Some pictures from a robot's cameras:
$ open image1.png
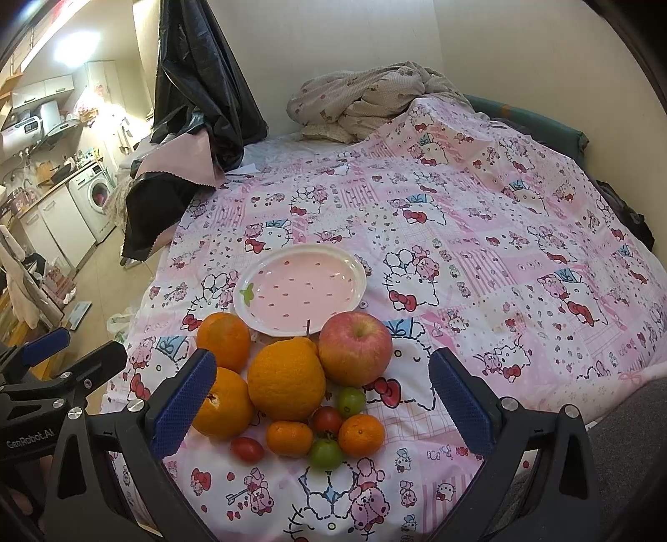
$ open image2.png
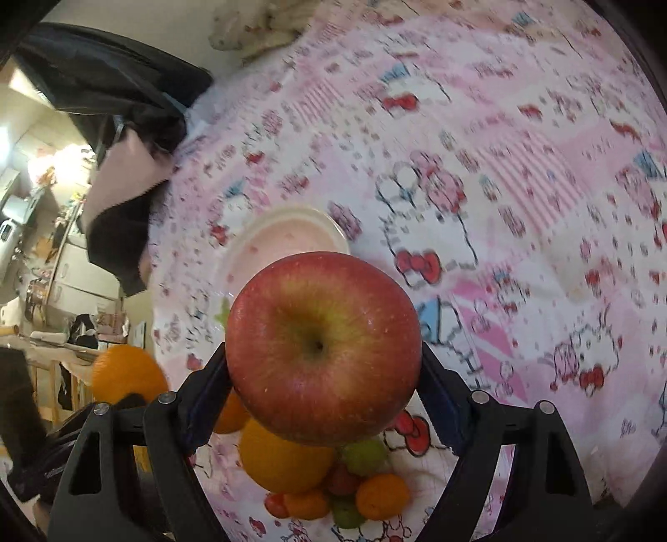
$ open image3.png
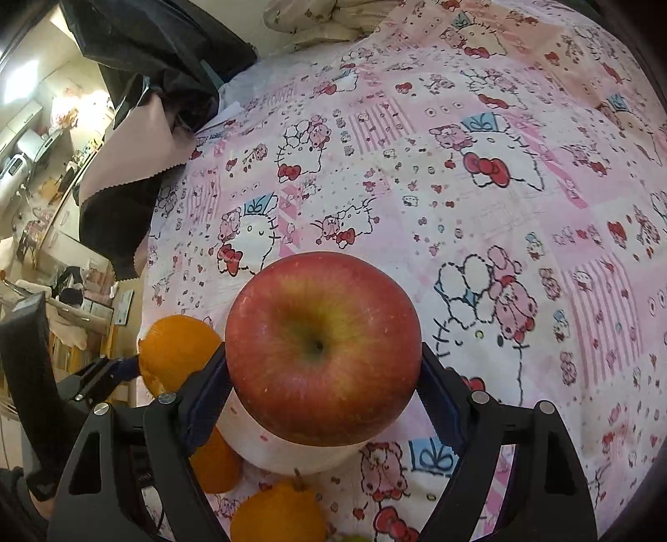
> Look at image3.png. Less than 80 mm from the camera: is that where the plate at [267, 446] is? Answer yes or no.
no
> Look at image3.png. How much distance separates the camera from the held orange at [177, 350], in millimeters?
150 mm
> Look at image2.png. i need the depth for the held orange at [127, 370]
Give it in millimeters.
141 mm
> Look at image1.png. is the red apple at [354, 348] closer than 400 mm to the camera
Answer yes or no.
yes
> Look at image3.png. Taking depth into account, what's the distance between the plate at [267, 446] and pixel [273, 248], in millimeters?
221 mm
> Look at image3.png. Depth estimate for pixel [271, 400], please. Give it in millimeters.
75 mm
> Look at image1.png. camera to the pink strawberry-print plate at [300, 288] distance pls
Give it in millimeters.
408 mm
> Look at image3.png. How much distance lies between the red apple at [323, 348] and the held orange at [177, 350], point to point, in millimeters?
124 mm
